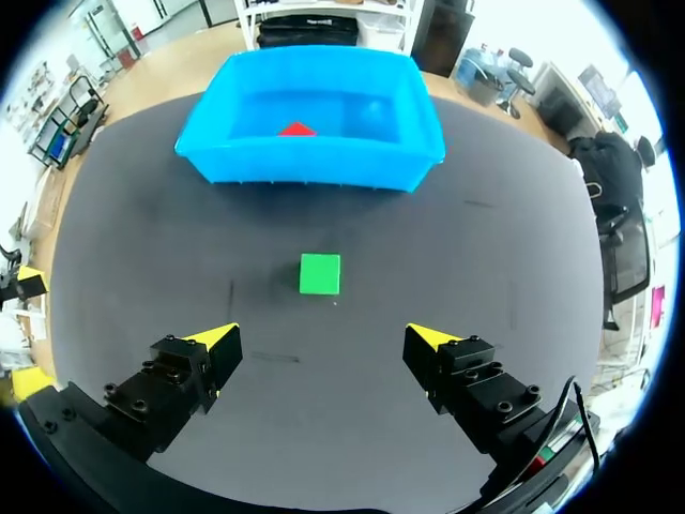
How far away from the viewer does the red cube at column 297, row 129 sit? 8 inches
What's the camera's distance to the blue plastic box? 7 inches
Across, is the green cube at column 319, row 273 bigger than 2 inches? No
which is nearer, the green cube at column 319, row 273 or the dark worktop The green cube
